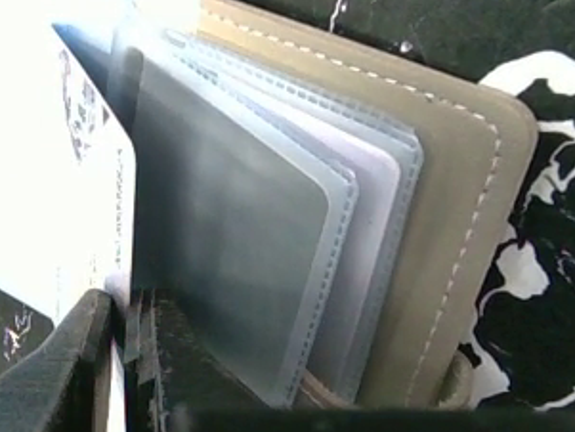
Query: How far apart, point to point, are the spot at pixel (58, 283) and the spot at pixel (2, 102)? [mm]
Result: About 46 millimeters.
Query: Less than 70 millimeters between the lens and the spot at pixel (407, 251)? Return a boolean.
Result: False
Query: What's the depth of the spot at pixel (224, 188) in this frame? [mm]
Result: About 135 millimeters.
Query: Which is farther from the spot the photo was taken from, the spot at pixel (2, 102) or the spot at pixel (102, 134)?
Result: The spot at pixel (2, 102).
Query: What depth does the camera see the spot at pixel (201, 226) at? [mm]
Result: About 139 millimeters.
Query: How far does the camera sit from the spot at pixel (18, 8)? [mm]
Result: About 156 millimeters.
